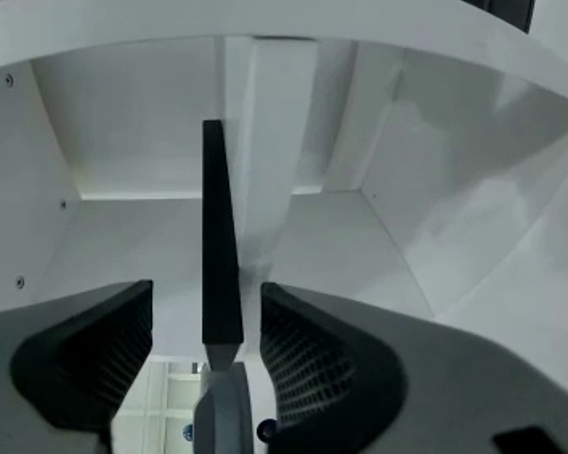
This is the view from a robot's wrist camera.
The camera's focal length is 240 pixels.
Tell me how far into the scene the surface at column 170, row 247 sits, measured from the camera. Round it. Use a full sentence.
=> From where the picture was taken, the surface at column 170, row 247 is about 28 cm away.
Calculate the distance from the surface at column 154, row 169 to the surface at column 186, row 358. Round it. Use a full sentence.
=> The segment joining the surface at column 154, row 169 and the surface at column 186, row 358 has a length of 25 cm.
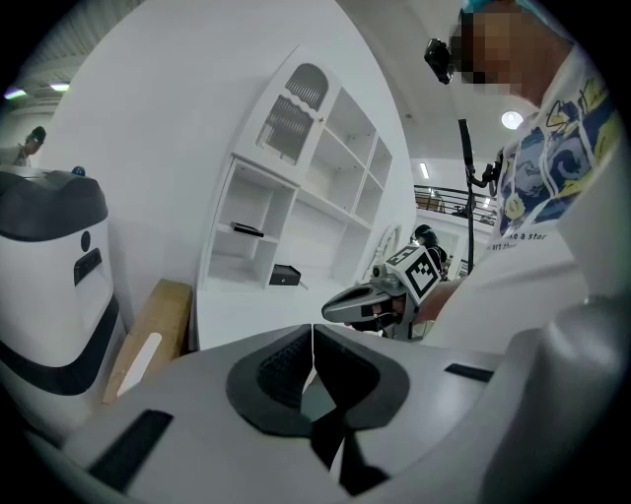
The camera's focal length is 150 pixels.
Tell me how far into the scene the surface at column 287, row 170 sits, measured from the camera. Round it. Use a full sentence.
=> From where the picture was taken, the surface at column 287, row 170 is about 53 cm away.
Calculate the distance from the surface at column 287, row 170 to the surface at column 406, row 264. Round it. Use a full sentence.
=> The segment joining the surface at column 287, row 170 and the surface at column 406, row 264 has a length of 53 cm.
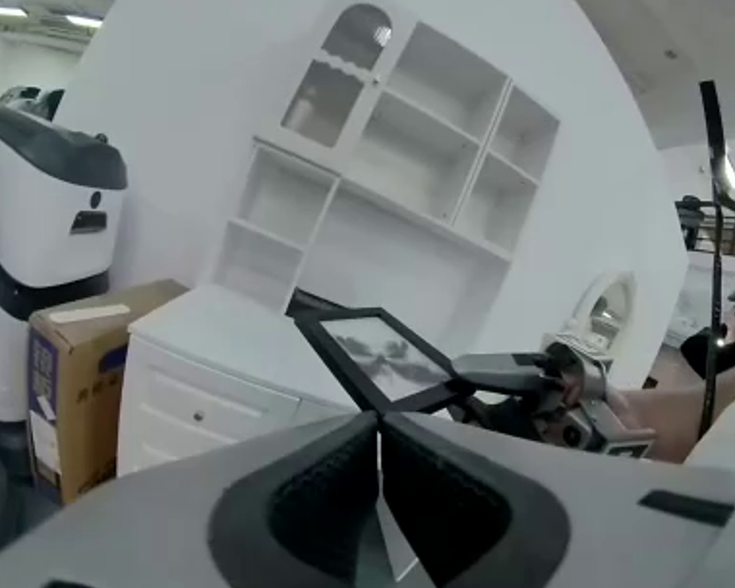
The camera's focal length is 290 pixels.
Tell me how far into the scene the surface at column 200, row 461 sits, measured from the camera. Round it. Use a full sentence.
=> From where the picture was taken, the surface at column 200, row 461 is about 7 cm away.
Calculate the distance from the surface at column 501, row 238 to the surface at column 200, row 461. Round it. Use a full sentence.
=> The segment joining the surface at column 501, row 238 and the surface at column 200, row 461 has a length of 119 cm.
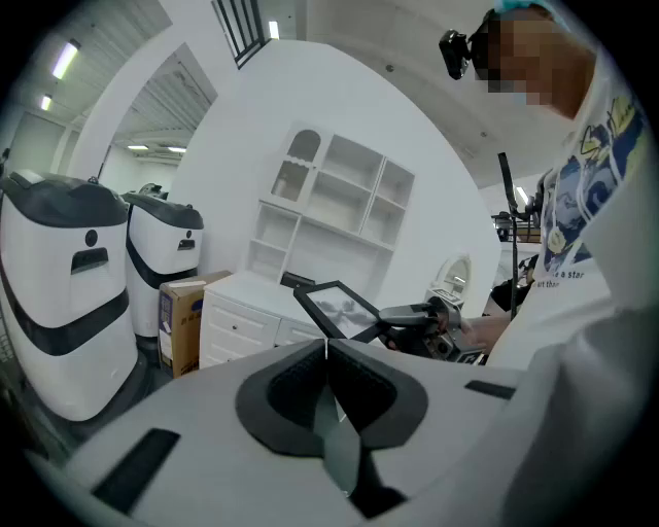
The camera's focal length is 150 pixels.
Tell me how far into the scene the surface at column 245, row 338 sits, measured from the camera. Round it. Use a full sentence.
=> From where the picture was taken, the surface at column 245, row 338 is about 64 cm away.
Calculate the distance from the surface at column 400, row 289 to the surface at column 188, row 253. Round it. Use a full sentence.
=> The segment joining the surface at column 400, row 289 and the surface at column 188, row 253 has a length of 174 cm.
